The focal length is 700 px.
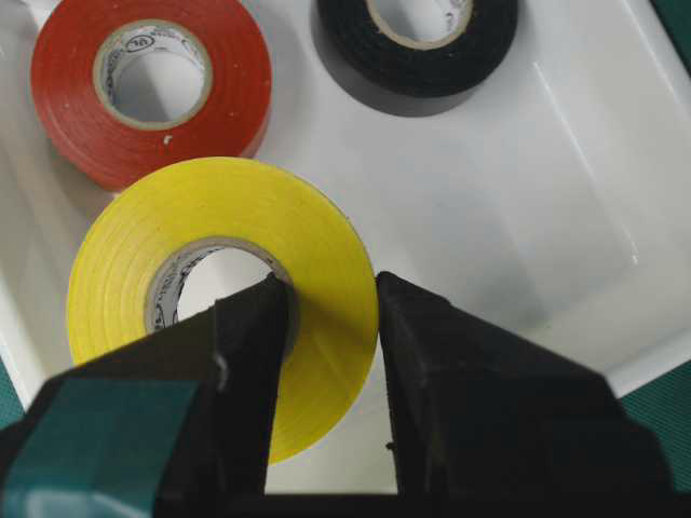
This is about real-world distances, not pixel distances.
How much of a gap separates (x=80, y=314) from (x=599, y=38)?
0.627ft

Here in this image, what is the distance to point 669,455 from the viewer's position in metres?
0.24

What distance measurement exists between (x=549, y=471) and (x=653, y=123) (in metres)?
0.19

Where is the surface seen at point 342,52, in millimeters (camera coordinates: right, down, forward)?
(1, -71, 230)

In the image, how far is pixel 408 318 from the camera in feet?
0.38

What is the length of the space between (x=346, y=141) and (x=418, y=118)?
0.090ft

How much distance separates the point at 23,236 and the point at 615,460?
7.20 inches

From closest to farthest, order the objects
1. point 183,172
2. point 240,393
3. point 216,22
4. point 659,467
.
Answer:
point 659,467, point 240,393, point 183,172, point 216,22

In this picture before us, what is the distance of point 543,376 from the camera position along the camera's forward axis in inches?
3.53

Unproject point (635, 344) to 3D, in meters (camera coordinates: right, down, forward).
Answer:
(0.095, 0.024, 0.225)

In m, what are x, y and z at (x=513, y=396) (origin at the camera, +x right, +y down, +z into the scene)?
(0.021, 0.015, 0.084)

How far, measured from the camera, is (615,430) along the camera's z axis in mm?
79

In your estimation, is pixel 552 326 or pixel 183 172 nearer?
pixel 183 172

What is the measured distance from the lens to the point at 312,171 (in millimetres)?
241

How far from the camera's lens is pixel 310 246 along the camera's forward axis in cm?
14.6

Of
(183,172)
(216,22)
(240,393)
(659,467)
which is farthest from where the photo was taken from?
(216,22)

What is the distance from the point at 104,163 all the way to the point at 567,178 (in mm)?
158

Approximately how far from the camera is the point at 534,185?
250mm

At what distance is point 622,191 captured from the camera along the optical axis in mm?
250

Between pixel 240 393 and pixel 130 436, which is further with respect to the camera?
pixel 240 393

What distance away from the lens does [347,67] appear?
0.760ft

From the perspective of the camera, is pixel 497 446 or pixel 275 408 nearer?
pixel 497 446

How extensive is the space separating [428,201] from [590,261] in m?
0.06
